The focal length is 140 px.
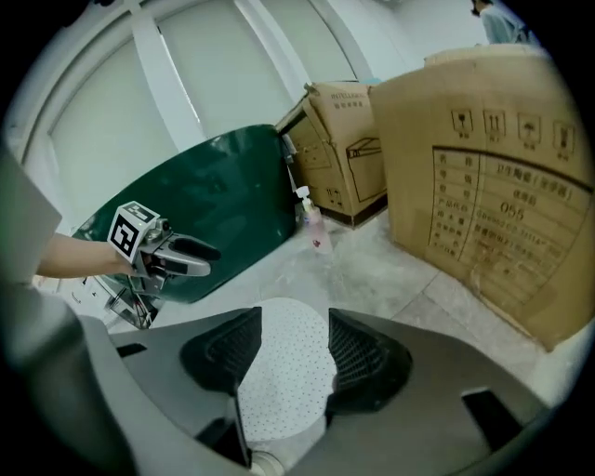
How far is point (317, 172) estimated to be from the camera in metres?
0.545

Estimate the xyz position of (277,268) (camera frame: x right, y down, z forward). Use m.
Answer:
(-0.072, 0.115, 0.558)

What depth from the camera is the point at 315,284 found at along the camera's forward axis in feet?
1.373

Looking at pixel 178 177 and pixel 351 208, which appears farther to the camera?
pixel 351 208

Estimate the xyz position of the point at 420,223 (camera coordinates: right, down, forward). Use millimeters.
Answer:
(305, -40, 273)

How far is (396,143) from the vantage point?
0.223 m

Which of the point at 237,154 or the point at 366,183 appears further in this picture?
the point at 366,183

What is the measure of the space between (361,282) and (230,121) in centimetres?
136.5

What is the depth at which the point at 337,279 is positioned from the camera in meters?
0.402

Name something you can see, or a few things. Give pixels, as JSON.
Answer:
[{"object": "mat", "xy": [284, 372]}]

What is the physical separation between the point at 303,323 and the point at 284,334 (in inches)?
2.33

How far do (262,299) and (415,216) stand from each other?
0.514 meters

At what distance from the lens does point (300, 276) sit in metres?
0.473

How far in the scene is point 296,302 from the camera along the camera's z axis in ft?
1.286

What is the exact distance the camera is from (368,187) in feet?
1.633

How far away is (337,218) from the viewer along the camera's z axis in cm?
61.6

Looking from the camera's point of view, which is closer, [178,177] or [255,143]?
[178,177]

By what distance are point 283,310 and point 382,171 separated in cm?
64.4
